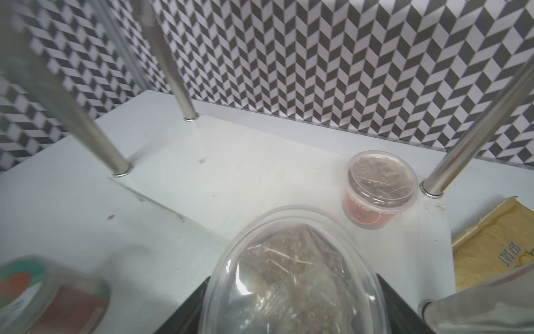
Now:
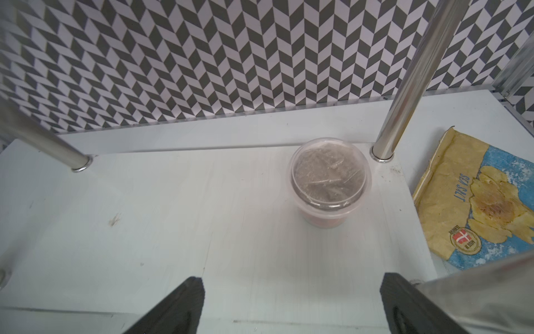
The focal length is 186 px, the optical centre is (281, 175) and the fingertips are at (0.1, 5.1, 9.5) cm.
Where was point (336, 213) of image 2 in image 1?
[378, 207]
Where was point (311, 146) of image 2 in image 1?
[371, 154]
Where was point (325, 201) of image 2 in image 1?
[373, 194]
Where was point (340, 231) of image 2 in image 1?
[374, 236]
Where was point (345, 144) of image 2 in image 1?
[401, 162]
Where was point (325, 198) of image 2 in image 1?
[373, 193]
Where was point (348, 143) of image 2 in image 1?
[404, 163]
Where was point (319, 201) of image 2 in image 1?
[368, 193]
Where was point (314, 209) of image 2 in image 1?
[362, 198]
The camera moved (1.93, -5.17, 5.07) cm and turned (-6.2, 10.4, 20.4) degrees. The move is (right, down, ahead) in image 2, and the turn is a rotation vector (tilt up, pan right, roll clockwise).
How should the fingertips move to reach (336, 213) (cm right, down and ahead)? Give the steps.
Match in image 1: (378, 207)
Lens distortion: small
Without the rotation = (378, 207) rotated by (6.2, -10.4, -20.4) degrees = (340, 158)
Shift in y = 158 - 213 = -55 px
Pixels from centre = 158 - 175 = -17 px
Depth = (focal length * move down - pixels from centre * move ahead) / shift = (186 * (-5.17) - (-17) * 5.07) / (-55) = (-961.62 - (-86.19)) / (-55) = -875.43 / (-55) = 15.9 cm
Right of the camera ≈ 4.6 cm
Down from the camera ≈ 3.0 cm
From the fingertips = (right, down, depth) - fingertips = (4.6, 3.0, 15.9) - (0.1, 5.1, 9.5) = (4.5, -2.1, 6.4) cm
Between the fingers? no
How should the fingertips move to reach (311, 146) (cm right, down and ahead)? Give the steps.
Match in image 1: (371, 154)
Lens distortion: small
Without the rotation = (371, 154) rotated by (6.2, -10.4, -20.4) degrees = (319, 112)
Shift in y = 112 - 146 = -34 px
Pixels from centre = 112 - 175 = -63 px
Depth = (focal length * move down - pixels from centre * move ahead) / shift = (186 * (-5.17) - (-63) * 5.07) / (-34) = (-961.62 - (-319.41)) / (-34) = -642.21 / (-34) = 18.9 cm
Right of the camera ≈ 3.0 cm
Down from the camera ≈ -2.8 cm
From the fingertips = (right, down, depth) - fingertips = (3.0, -2.8, 18.9) - (0.1, 5.1, 9.5) = (2.9, -7.9, 9.4) cm
Between the fingers? no
